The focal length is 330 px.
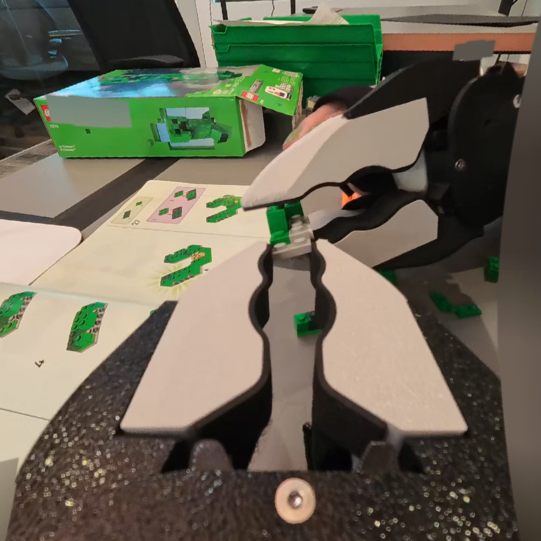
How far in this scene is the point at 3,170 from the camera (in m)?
2.262

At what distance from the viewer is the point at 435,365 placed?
2.90 inches

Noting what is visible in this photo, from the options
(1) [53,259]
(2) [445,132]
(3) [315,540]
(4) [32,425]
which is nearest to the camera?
(3) [315,540]

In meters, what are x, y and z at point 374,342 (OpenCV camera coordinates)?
(0.026, 0.018, 0.080)

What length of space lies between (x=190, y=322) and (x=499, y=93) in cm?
17.0

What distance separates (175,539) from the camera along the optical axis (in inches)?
1.84

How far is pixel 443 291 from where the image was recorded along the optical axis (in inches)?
9.38

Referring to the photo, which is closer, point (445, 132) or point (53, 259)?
point (445, 132)

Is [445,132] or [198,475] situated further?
[445,132]

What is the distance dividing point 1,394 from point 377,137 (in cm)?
22.9

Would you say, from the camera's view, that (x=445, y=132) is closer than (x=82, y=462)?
No

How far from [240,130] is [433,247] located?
0.336m

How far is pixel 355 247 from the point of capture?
0.153 metres

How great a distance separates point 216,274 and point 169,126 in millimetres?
395

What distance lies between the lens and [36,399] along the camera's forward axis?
18.2cm

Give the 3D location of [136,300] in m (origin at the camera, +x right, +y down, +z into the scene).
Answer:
(-0.096, 0.021, 0.251)

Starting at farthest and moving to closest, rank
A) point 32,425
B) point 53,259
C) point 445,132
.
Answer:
1. point 53,259
2. point 32,425
3. point 445,132

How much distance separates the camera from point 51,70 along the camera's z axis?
2.917 meters

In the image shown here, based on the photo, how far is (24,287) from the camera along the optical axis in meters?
0.237

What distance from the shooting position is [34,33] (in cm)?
292.9

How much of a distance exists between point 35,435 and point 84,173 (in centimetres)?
36.1

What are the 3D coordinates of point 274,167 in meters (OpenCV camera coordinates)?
(0.002, -0.043, 0.139)

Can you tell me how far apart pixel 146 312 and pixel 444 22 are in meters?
1.073
